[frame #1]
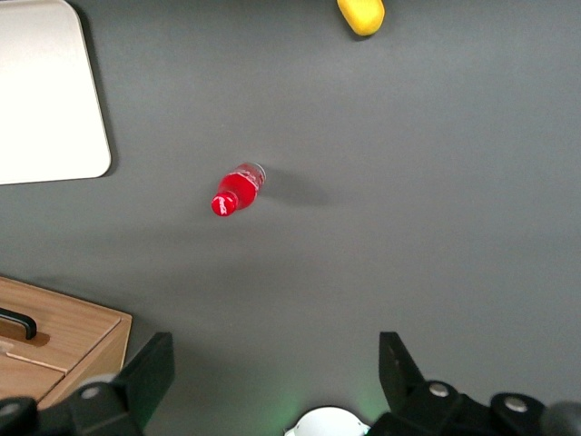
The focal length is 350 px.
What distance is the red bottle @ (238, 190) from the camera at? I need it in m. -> I'd estimate 0.440 m.
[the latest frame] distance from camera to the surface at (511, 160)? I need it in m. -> The depth is 0.568 m.
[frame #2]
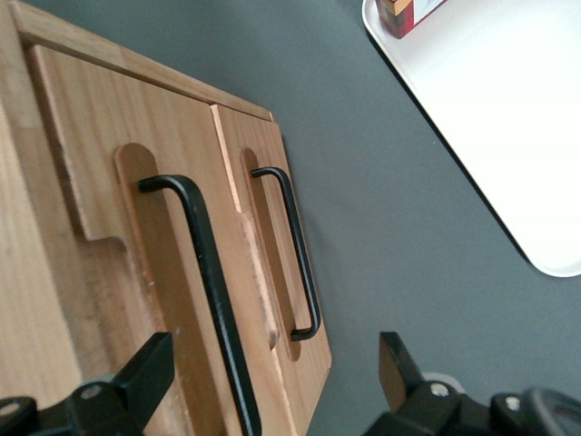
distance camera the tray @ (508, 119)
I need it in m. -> 0.370 m, roughly.
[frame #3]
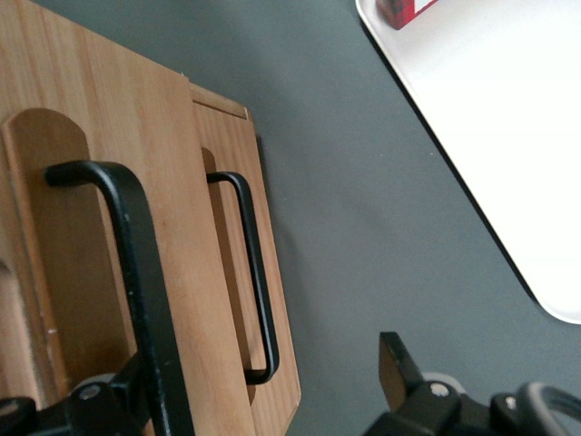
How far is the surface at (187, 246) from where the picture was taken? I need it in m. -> Maybe 0.207 m.
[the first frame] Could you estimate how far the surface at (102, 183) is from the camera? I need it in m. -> Estimated at 0.602 m.
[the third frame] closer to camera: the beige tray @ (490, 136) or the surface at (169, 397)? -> The surface at (169, 397) is nearer.
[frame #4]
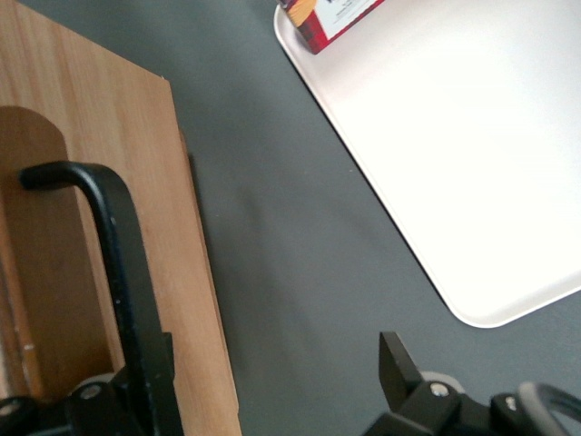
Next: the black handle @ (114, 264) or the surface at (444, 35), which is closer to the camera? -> Should be the black handle @ (114, 264).
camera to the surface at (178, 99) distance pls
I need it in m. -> I'd estimate 0.399 m.
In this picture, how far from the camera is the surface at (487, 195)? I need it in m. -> 0.329 m, roughly.
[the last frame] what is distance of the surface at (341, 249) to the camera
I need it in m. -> Estimated at 0.371 m.
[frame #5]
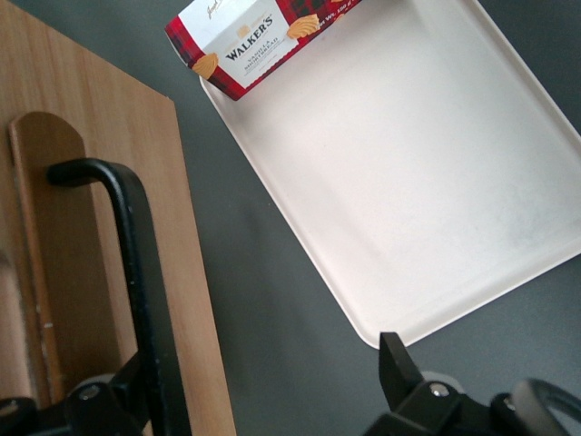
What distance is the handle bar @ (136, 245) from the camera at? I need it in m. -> About 0.116 m.
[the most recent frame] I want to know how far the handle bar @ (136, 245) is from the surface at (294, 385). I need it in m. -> That's roughly 0.333 m.
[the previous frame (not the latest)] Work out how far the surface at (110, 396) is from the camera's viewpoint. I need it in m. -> Depth: 0.096 m.
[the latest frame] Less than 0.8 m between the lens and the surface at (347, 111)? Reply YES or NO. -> YES
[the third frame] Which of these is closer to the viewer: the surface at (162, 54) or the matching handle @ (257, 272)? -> The matching handle @ (257, 272) sits closer.
